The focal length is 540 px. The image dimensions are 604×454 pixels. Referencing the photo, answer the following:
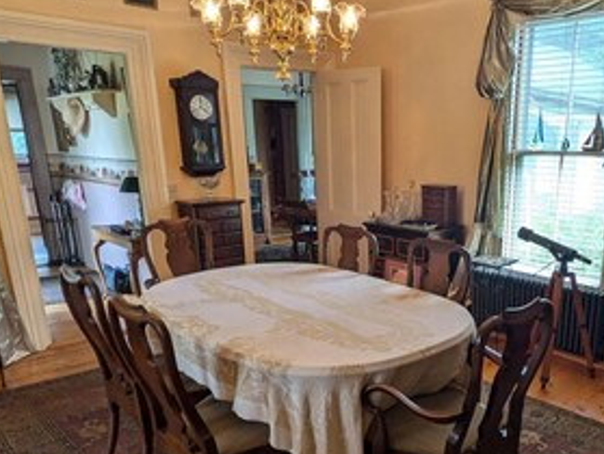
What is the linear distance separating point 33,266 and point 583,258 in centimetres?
367

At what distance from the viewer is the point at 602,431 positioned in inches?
95.1

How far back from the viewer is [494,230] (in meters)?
3.82

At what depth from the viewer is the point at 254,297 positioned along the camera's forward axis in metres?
2.51

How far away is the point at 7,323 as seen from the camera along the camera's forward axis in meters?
4.00

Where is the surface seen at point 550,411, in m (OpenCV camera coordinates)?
(1.37, 1.02, 2.66)

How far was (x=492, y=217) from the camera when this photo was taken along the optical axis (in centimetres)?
381

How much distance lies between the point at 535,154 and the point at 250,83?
444 centimetres

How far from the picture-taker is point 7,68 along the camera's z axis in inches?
248

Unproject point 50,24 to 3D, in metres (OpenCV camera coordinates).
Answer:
(-1.52, -1.23, 4.09)

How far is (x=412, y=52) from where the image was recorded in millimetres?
4462

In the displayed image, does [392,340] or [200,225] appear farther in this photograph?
[200,225]

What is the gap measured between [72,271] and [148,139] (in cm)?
248

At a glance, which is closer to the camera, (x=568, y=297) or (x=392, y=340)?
(x=392, y=340)

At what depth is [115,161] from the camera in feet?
18.2

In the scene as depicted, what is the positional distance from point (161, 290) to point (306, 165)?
6.61 m

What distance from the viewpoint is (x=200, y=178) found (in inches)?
187

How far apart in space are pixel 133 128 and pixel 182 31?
2.72ft

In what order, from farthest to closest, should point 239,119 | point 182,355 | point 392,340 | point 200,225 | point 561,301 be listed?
1. point 239,119
2. point 200,225
3. point 561,301
4. point 182,355
5. point 392,340

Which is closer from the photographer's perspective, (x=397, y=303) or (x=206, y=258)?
(x=397, y=303)

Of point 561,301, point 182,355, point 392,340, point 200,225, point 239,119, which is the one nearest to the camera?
point 392,340

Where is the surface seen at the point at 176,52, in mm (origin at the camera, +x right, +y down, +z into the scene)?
(-864, -1253, 4606)

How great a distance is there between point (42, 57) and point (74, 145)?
3.07 feet
